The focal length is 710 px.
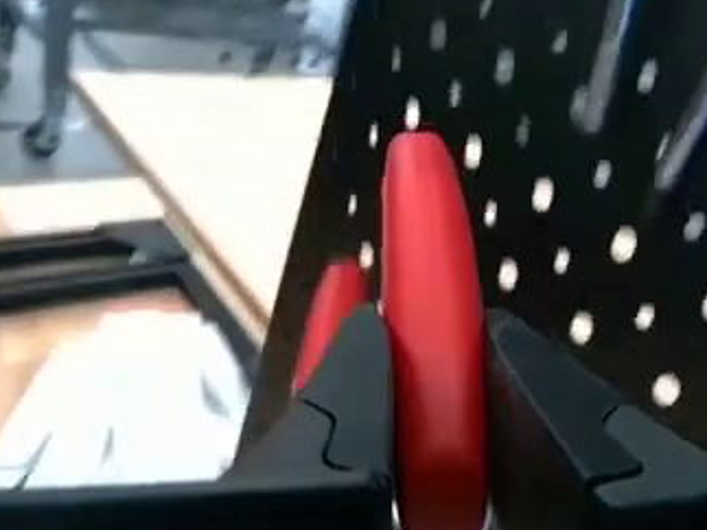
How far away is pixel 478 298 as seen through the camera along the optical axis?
0.104m

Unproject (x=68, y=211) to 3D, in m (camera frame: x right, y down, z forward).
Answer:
(-0.253, -0.049, 0.640)

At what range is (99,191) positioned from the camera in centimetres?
68.5

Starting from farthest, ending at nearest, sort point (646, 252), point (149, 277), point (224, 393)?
point (149, 277) → point (224, 393) → point (646, 252)

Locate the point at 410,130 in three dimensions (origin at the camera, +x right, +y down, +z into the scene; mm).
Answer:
(18, -41, 215)

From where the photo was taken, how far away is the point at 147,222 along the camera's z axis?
626mm

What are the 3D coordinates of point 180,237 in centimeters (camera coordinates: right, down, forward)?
(-14.8, -2.4, 61.6)

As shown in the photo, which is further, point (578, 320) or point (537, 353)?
point (578, 320)

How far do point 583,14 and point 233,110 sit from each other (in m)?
0.866

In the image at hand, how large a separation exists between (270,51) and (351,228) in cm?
288.6

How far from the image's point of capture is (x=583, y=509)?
0.209ft

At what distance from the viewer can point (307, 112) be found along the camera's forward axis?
1.046 metres

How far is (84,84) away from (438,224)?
95.7cm

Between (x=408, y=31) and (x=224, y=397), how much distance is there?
330 millimetres

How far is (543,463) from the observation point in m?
0.073

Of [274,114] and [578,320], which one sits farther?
[274,114]

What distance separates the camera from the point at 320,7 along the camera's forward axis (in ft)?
10.422

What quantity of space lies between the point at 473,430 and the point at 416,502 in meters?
0.011

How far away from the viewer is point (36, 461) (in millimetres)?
412

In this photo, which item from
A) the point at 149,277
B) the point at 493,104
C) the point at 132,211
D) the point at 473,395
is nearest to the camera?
the point at 473,395

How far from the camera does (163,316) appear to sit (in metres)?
0.537

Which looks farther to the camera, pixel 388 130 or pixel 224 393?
pixel 224 393

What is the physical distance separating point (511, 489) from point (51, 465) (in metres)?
0.385
